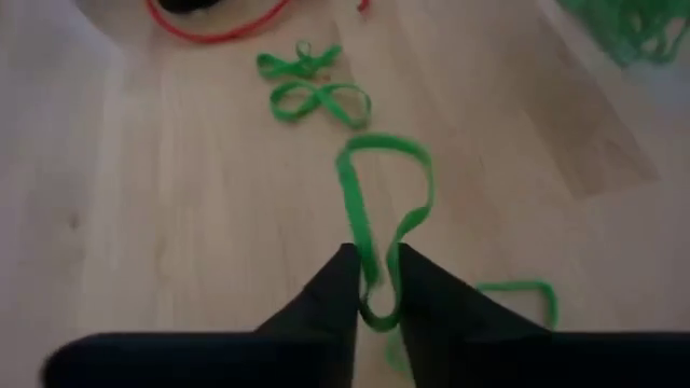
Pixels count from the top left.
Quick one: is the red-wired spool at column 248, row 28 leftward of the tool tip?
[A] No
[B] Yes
[B]
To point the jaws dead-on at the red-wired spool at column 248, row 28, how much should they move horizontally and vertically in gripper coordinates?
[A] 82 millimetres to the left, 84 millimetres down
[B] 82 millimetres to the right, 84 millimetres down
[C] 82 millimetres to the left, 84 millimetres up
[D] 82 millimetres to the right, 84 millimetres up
[C]
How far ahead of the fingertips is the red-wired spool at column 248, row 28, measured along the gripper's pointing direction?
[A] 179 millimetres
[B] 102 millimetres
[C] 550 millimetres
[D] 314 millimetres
[A]
